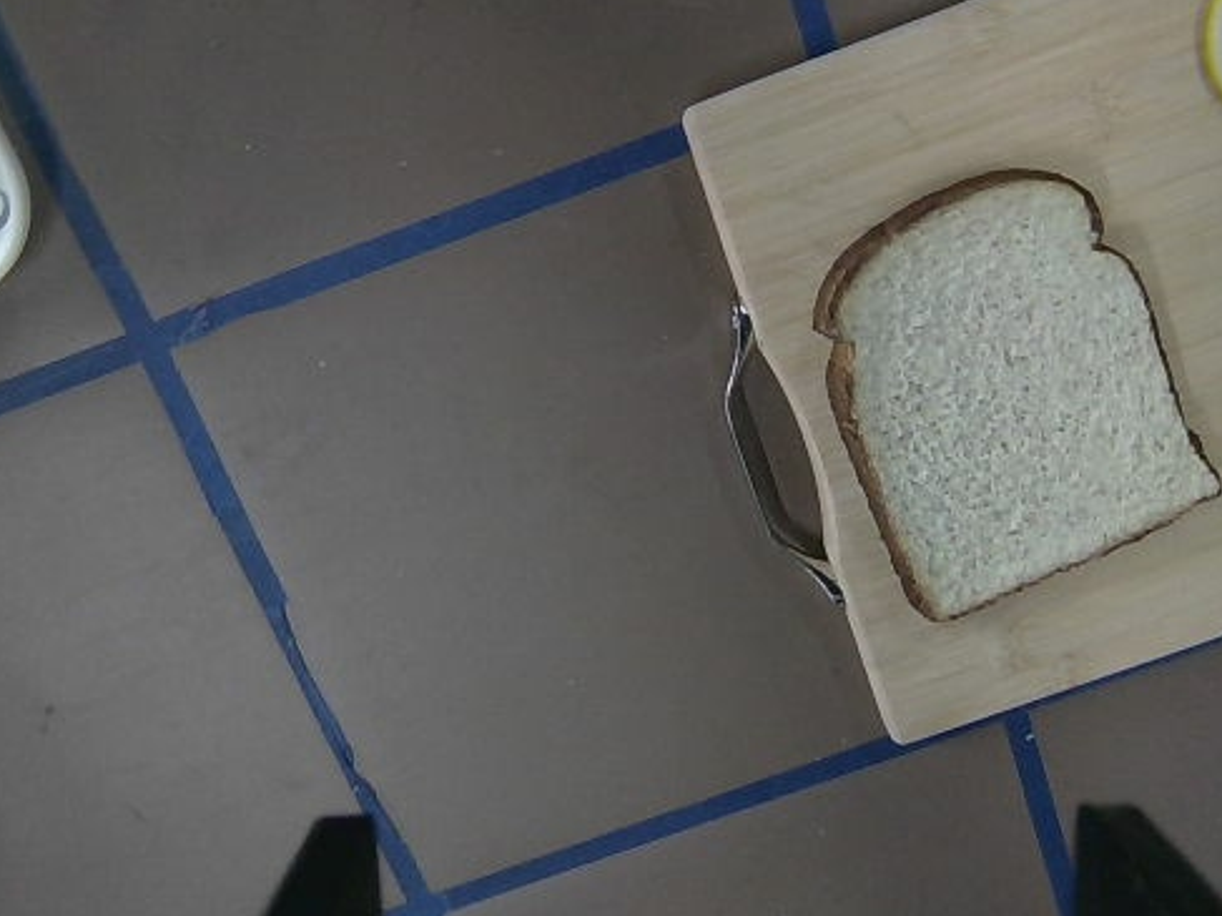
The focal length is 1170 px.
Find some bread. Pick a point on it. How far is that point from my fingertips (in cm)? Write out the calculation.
Where the fingertips would meet: pixel (719, 840), depth ≈ 16.0 cm
Bread: pixel (1020, 442), depth ≈ 37.7 cm
Ahead = object depth - fingertip depth = 37.7 - 16.0 = 21.7 cm
Right of the fingertips ≈ 11.4 cm
Down from the fingertips ≈ -5.1 cm
Straight-line distance = √(ahead² + right² + down²) = √(21.7² + 11.4² + (-5.1)²) = 25.0 cm
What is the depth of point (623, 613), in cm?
41.8
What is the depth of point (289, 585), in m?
0.408
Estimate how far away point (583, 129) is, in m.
0.369
